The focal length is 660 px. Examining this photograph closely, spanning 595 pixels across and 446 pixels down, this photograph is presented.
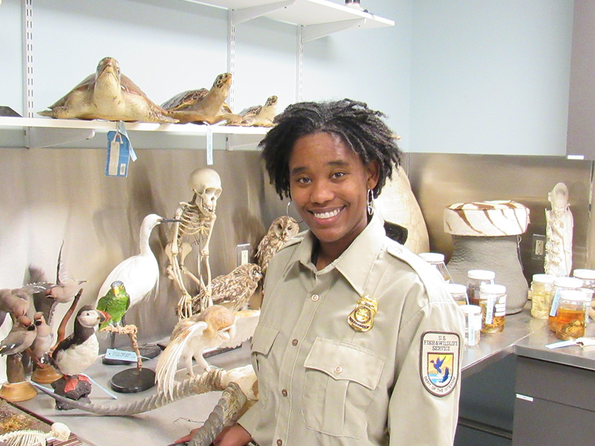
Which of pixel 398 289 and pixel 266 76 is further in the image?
pixel 266 76

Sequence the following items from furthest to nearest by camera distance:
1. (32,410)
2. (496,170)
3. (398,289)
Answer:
(496,170), (32,410), (398,289)

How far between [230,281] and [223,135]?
0.61 meters

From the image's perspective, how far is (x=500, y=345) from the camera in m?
2.44

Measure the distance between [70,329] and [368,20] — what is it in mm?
1771

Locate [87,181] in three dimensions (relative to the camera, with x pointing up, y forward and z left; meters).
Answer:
(0.14, 2.15, 0.69)

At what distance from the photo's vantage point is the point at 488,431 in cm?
343

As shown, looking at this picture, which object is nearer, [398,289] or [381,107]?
[398,289]

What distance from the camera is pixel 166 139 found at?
2.44 meters

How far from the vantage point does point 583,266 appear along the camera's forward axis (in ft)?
10.2

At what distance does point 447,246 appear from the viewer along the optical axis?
3.49m

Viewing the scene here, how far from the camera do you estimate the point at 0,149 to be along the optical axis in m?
1.93

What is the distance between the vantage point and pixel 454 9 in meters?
3.54

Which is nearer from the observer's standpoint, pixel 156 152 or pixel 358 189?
pixel 358 189

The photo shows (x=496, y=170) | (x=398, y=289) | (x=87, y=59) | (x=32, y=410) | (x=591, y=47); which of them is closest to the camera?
(x=398, y=289)

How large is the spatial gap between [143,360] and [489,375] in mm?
1991

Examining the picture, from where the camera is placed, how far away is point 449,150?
11.9 feet

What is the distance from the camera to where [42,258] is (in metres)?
2.04

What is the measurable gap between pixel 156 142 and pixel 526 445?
1.78 meters

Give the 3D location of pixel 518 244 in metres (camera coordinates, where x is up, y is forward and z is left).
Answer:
(-0.10, 3.15, -1.05)

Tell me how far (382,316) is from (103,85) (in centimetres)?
105

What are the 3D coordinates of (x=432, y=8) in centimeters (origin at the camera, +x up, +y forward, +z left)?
(118, 362, -74)

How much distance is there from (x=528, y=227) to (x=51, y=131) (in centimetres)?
228
